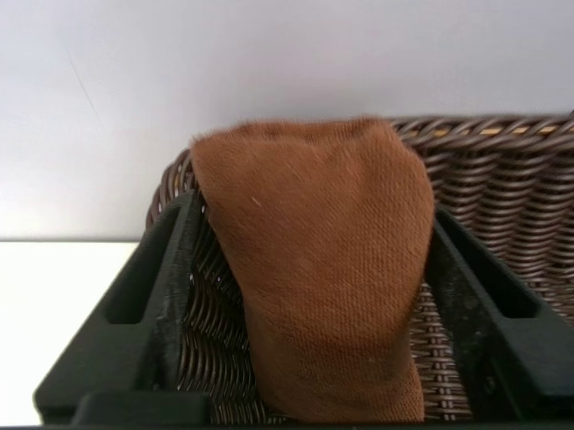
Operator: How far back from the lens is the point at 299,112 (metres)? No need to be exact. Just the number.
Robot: 0.17
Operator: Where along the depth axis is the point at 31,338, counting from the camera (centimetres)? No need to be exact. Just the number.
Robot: 24
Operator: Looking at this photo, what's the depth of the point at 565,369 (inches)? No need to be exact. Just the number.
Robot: 3
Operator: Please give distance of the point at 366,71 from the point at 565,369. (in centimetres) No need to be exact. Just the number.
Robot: 12
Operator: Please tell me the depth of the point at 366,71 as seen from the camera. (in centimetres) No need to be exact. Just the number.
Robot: 15
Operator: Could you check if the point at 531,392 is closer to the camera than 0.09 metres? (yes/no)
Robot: Yes
